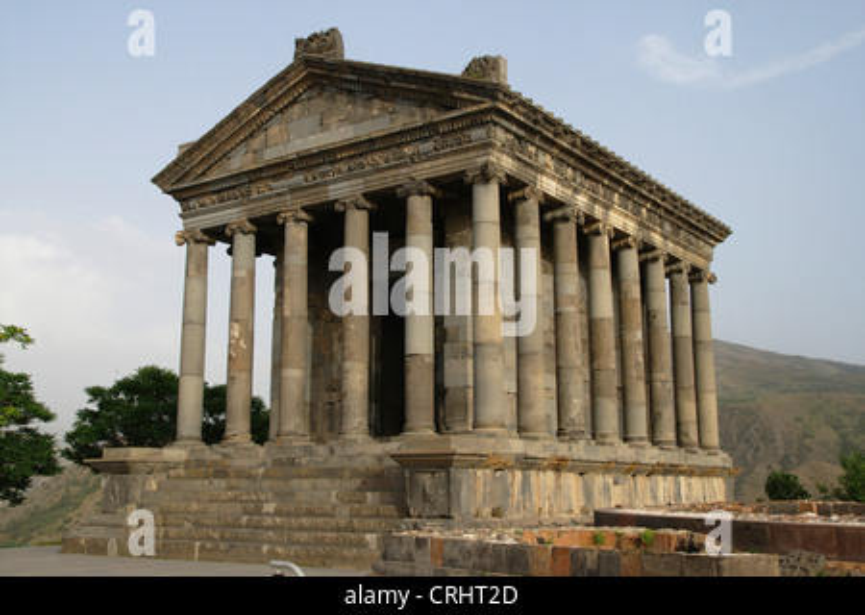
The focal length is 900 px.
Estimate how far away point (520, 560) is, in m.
9.898
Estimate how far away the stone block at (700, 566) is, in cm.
844.9
